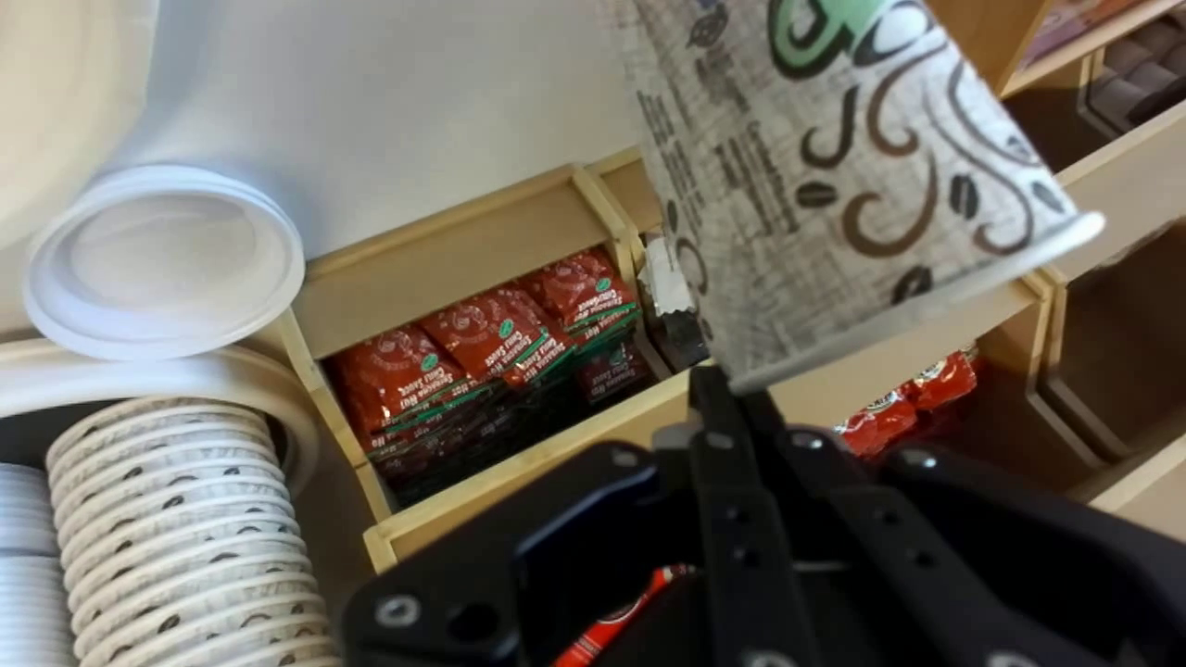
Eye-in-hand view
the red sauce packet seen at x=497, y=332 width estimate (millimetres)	50
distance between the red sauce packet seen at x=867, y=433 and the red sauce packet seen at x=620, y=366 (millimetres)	127
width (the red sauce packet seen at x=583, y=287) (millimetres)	40
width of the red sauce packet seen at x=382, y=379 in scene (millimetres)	52
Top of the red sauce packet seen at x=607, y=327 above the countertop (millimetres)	87
